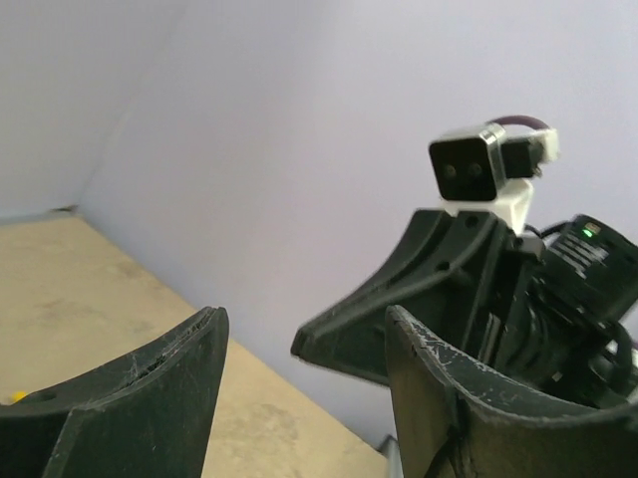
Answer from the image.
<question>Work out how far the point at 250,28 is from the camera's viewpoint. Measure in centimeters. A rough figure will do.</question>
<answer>approximately 72 cm</answer>
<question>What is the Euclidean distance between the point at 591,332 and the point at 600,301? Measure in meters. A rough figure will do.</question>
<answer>approximately 0.04 m</answer>
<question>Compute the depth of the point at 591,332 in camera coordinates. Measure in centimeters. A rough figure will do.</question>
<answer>approximately 28 cm</answer>
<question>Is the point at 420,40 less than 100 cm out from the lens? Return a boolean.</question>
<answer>true</answer>
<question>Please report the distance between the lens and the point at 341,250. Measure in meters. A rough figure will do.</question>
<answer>approximately 0.74 m</answer>
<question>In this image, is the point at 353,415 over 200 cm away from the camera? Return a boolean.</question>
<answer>false</answer>
